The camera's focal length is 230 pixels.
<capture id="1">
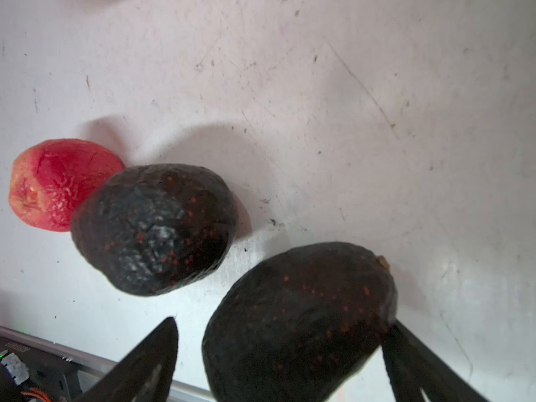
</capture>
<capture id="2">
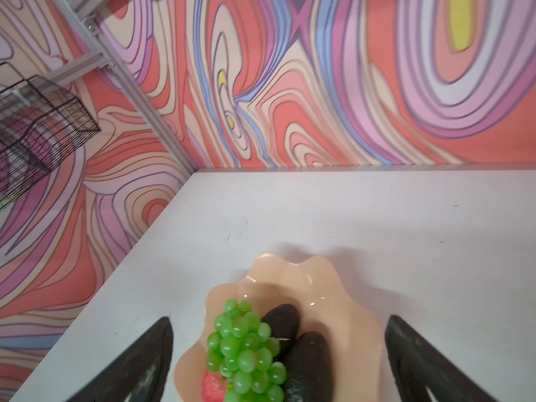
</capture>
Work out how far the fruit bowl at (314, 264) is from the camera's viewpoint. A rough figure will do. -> 13 in
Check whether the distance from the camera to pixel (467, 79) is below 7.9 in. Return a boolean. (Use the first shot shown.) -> True
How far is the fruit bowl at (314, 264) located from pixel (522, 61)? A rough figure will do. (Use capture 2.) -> 15 in
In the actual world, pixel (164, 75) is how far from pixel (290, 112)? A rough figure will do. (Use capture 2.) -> 14 in
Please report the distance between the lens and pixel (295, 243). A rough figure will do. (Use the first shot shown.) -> 5 in
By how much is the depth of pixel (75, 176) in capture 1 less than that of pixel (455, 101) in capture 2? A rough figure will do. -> 9 in
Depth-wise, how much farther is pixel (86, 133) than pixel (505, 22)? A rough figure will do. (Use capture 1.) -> 4 in
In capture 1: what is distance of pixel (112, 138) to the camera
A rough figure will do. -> 6 in
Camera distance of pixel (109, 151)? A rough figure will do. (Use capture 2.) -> 25 in
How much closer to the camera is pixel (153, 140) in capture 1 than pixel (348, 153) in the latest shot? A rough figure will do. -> 15 in
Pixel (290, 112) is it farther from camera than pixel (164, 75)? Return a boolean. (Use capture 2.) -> False
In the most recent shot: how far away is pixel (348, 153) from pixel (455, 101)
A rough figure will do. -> 8 in
